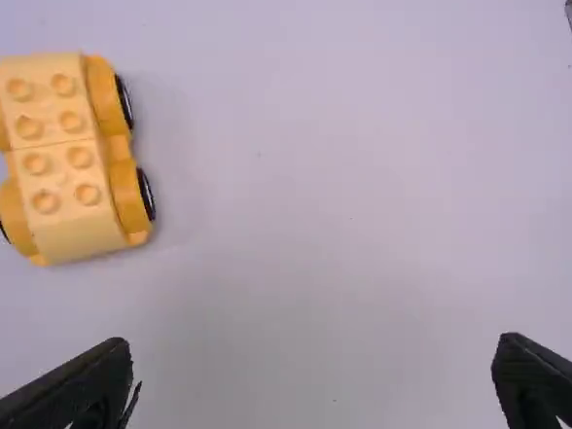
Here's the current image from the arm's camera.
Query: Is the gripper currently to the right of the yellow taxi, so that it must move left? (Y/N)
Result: Y
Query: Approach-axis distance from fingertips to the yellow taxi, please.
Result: 8.0 cm
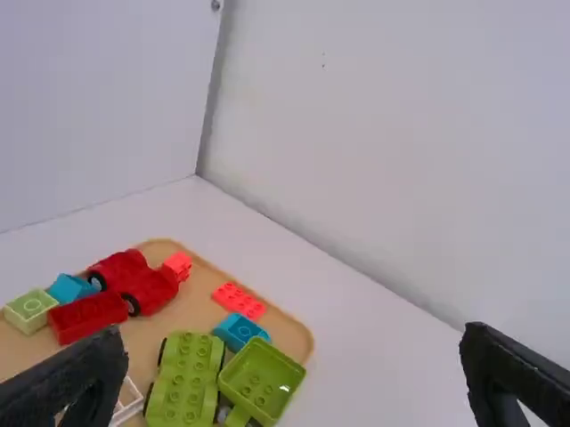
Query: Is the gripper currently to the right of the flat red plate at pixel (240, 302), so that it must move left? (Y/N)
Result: Y
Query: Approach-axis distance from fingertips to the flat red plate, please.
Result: 27.5 cm
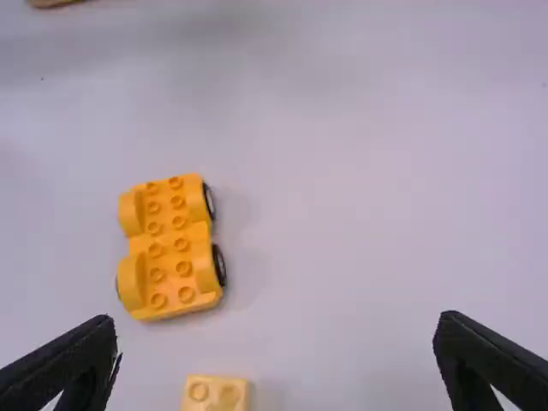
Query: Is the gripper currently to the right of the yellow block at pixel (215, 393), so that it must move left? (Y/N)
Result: Y
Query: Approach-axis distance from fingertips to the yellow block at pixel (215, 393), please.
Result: 4.1 cm
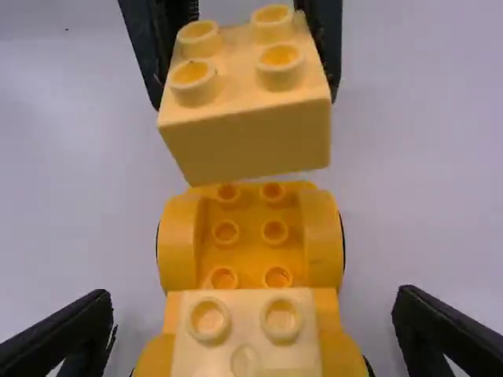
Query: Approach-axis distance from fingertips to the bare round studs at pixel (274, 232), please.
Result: 1.4 cm
